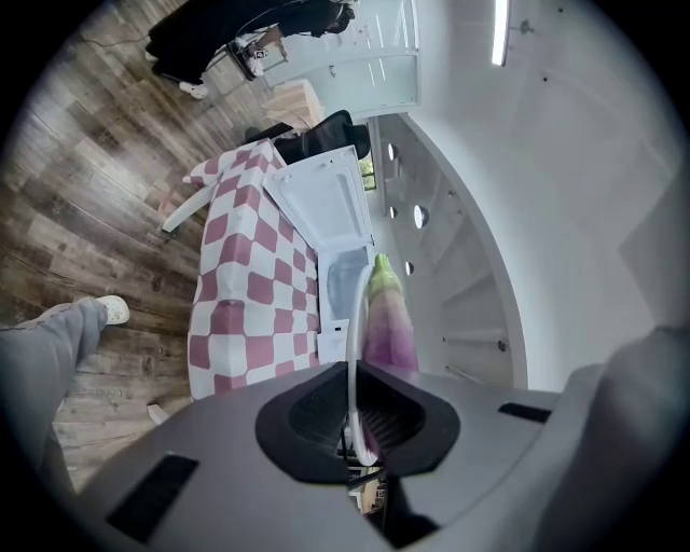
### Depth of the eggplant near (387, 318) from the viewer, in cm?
12.6 cm

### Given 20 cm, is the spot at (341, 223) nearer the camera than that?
no

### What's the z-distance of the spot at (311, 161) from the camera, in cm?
33.2 cm

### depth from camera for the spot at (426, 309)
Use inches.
205.4 in

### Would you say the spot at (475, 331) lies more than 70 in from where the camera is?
yes

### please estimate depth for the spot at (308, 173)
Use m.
0.350 m

